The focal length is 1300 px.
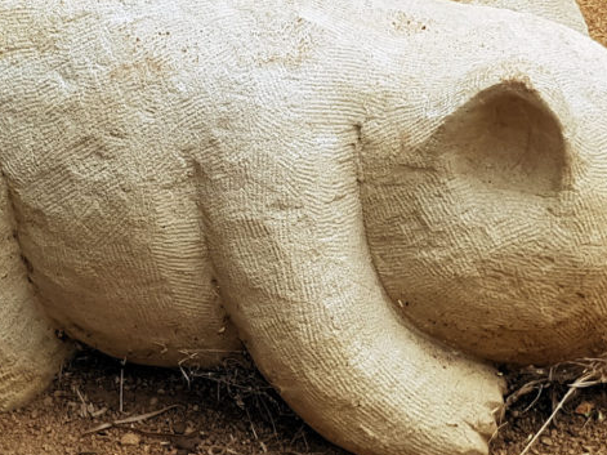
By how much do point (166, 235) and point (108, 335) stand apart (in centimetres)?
49

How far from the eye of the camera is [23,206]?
347cm

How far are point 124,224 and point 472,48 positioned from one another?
41.2 inches

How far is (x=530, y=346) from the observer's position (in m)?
3.67

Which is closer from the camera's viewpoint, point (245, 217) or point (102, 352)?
point (245, 217)

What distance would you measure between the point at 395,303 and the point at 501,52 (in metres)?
0.74

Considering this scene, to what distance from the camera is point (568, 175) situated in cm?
335

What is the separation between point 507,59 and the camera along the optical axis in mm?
3403

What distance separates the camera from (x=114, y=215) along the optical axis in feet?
11.2

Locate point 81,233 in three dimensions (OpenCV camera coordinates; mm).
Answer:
(-592, 17, 3453)

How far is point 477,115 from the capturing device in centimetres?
331

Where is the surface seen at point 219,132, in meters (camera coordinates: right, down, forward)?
(-0.22, -0.25, 3.34)

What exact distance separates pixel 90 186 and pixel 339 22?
0.81 m

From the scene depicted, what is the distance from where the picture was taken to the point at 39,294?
371 centimetres

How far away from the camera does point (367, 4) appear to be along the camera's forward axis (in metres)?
3.66

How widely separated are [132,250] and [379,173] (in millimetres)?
686

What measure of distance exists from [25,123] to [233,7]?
0.64 meters

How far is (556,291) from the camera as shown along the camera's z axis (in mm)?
3495

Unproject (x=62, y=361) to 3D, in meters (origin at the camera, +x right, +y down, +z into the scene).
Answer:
(-0.74, 0.41, 3.98)
